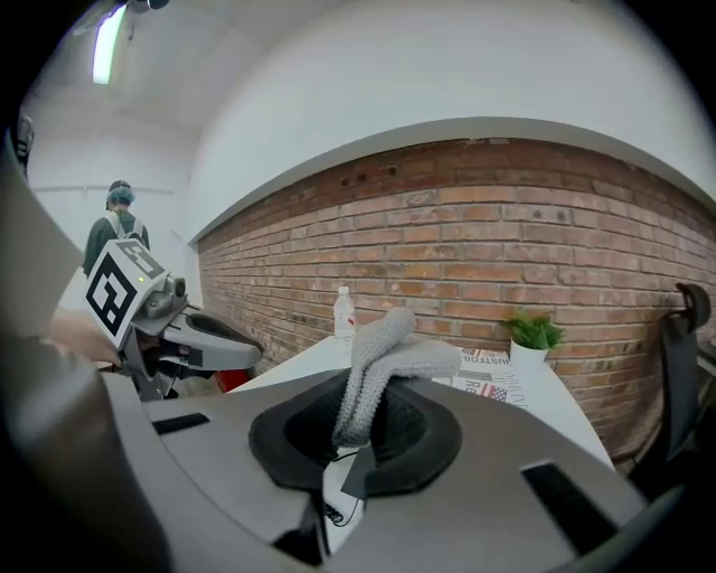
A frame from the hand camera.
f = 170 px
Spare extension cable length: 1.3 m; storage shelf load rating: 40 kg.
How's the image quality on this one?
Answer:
Well lit, slightly soft, dark fisheye corners.
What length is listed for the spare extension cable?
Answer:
The spare extension cable is listed as 1.3 m long.
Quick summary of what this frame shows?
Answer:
A fisheye wrist view of a gripper holding a grey knitted cloth over a white table with a bottle, a potted plant and printed paper, beside a brick wall with a person in the background.
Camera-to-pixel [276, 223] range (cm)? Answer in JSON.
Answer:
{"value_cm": 83.0}
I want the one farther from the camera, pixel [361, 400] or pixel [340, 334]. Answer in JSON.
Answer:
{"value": "pixel [340, 334]"}
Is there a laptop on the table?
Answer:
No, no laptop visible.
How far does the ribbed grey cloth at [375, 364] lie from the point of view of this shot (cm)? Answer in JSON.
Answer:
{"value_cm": 9.0}
